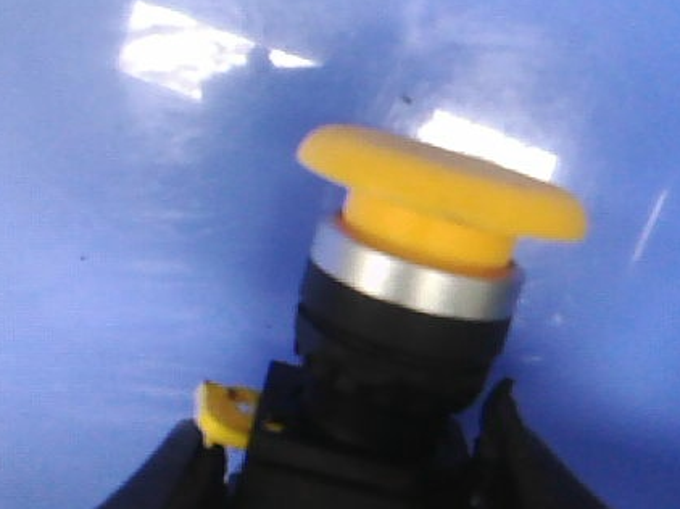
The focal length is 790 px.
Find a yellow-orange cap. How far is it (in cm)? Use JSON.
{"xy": [432, 206], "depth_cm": 9.9}
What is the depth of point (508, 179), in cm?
10.3
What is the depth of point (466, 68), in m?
0.126
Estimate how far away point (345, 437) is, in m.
0.109
